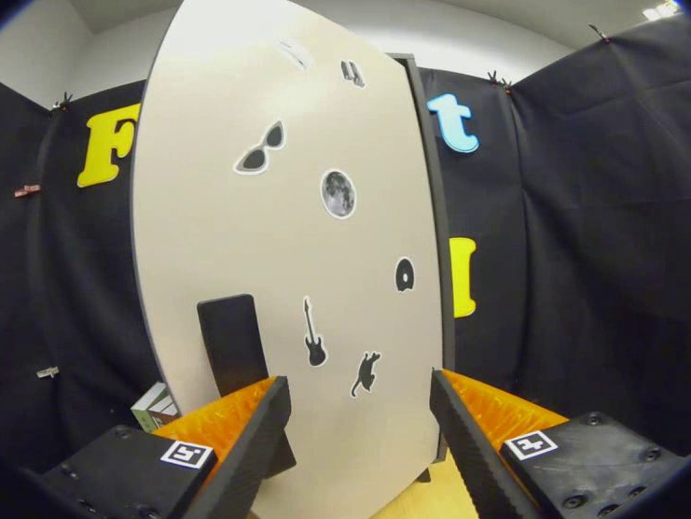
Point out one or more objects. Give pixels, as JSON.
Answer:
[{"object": "dark handle", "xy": [231, 341]}, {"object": "pale cabinet door", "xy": [283, 277]}]

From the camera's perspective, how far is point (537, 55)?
3.245ft

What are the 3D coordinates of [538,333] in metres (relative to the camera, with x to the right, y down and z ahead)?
(0.736, 0.334, 0.975)

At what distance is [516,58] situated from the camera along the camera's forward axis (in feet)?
3.19

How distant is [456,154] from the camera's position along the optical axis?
3.122ft

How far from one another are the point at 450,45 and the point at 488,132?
1.674 feet

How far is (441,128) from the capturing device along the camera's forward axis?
930 mm

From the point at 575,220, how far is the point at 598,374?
0.62 meters

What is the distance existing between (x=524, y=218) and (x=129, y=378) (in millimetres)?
1489

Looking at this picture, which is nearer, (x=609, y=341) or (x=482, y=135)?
(x=609, y=341)

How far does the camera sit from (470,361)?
100.3 centimetres

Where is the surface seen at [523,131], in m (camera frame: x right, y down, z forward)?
(0.705, -0.582, 0.965)

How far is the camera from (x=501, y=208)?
0.99 m

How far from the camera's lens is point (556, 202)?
884 millimetres

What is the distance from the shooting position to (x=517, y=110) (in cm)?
96.5

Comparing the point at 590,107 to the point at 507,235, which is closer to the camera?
the point at 590,107

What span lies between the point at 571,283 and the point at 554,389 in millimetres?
487
